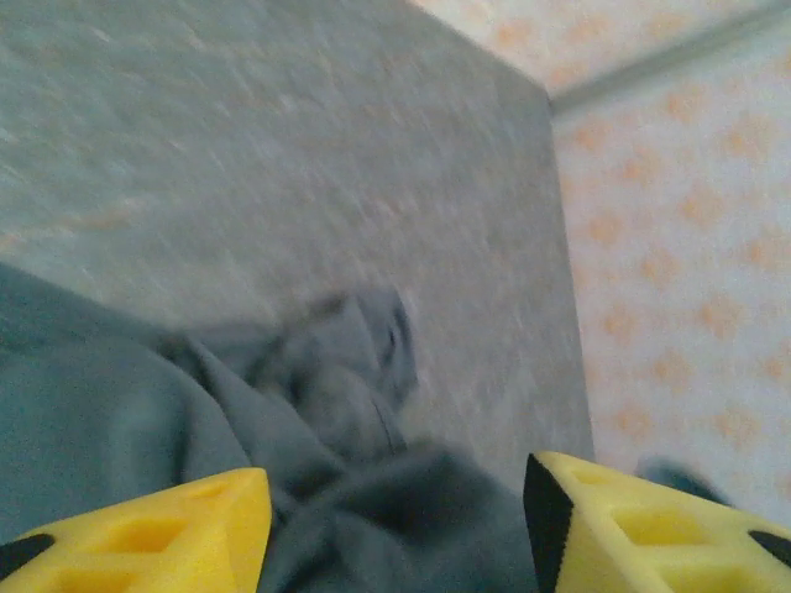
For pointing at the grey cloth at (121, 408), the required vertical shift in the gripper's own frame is down.
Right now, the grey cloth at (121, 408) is 14 cm from the gripper tips.
